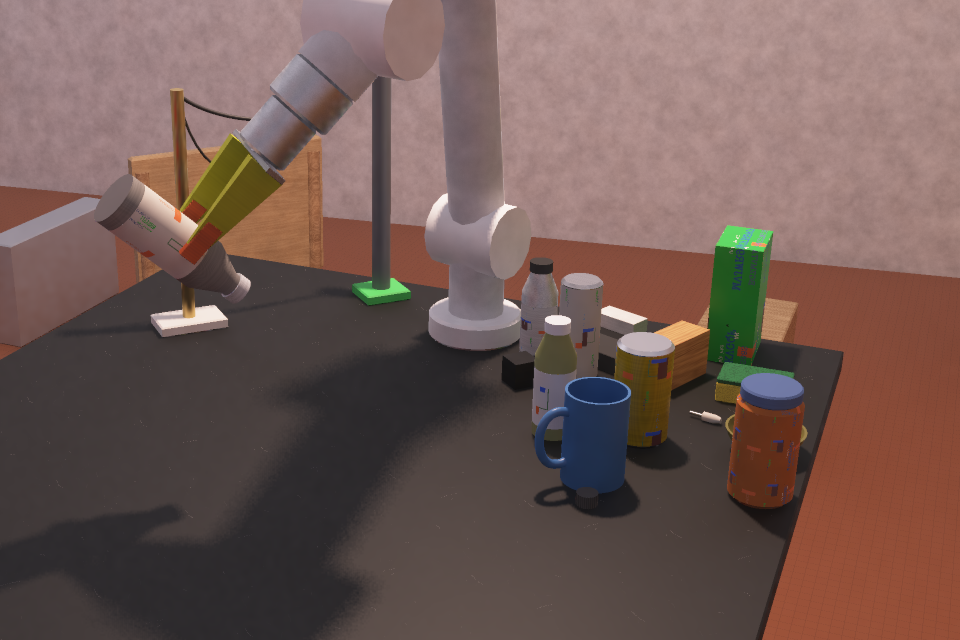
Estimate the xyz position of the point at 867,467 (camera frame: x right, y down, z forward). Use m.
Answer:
(0.971, 0.370, 3.370)

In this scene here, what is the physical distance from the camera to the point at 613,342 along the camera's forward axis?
70.11 inches

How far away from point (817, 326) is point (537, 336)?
105.85 inches

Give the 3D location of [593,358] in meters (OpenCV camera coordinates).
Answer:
(0.144, 0.049, 1.706)

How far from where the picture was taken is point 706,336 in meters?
1.733

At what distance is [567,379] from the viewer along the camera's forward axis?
1.539 metres

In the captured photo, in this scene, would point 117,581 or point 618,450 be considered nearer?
point 117,581

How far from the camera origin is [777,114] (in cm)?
464.3

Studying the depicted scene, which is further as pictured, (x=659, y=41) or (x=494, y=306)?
(x=659, y=41)

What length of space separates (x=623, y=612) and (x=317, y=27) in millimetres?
637

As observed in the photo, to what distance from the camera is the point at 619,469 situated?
1454 millimetres

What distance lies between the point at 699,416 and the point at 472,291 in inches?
14.12

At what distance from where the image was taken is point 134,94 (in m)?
5.133

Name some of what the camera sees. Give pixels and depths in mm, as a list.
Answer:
- can [647, 385]: 1518 mm

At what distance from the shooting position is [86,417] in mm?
1585

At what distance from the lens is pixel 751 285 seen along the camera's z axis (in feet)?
5.708

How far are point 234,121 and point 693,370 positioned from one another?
3.654 metres

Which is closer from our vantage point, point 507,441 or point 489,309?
point 507,441
